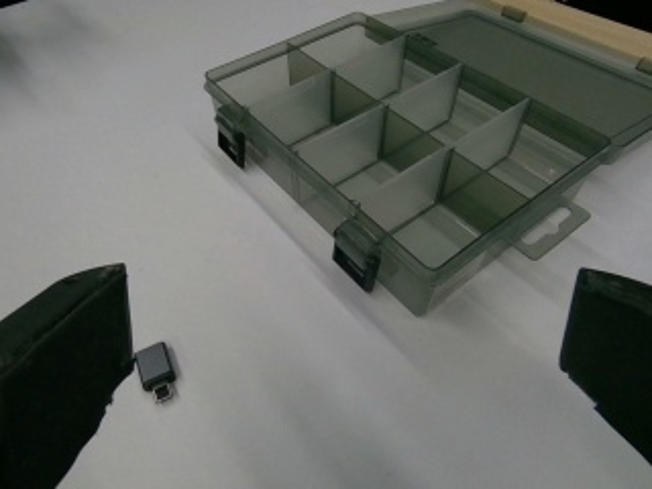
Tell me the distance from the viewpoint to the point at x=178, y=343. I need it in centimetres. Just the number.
20.8
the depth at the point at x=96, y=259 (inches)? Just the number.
9.5
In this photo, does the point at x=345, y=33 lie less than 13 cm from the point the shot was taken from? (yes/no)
no
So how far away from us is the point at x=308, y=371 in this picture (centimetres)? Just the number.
19.8
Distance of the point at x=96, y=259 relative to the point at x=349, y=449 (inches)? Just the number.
6.6
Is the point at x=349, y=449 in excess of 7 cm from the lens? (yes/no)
yes
